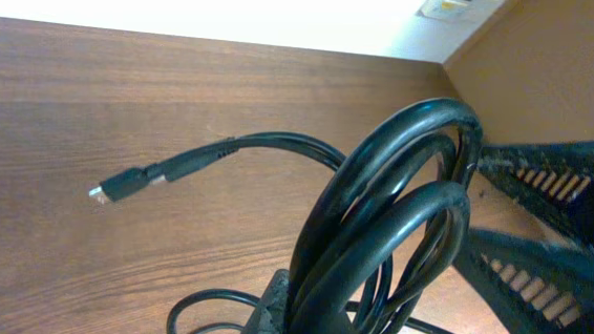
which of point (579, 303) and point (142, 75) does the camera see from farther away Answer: point (142, 75)
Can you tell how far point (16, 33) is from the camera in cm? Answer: 48.3 cm
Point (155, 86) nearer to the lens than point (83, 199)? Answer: no
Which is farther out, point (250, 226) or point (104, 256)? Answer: point (250, 226)
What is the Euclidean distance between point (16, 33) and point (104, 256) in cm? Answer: 34.6 cm
